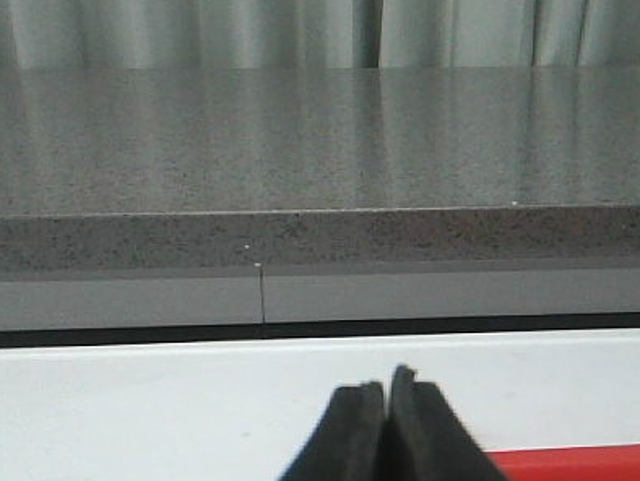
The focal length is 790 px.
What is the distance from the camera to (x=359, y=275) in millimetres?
560

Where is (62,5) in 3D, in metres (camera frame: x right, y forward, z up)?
(-0.344, 1.117, 0.316)

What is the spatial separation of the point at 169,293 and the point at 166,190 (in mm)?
76

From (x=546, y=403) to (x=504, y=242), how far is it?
0.116 meters

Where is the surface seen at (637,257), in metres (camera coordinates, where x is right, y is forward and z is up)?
(0.224, 0.547, -0.012)

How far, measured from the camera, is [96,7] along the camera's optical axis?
111.9 cm

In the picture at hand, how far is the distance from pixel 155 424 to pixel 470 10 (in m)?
0.794

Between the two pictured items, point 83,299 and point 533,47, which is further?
point 533,47

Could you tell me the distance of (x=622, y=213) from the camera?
0.528 metres

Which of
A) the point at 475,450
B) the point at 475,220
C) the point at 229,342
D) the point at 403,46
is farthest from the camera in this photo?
the point at 403,46

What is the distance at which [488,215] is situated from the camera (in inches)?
20.98

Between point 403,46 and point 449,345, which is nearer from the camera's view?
point 449,345

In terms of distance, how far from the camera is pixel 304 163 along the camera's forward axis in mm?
652

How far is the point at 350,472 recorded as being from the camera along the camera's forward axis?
0.092m

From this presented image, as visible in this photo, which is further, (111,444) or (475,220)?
(475,220)

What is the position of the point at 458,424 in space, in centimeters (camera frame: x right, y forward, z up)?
(1.8, 10.2, -2.4)

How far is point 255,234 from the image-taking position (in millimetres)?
544

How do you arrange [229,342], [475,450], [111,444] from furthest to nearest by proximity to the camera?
[229,342] > [111,444] > [475,450]

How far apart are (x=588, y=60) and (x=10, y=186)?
31.34 inches

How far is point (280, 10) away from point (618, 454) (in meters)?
0.865

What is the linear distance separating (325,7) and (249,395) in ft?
2.356

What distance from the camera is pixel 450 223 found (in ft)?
1.758

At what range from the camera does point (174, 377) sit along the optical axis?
0.530 metres
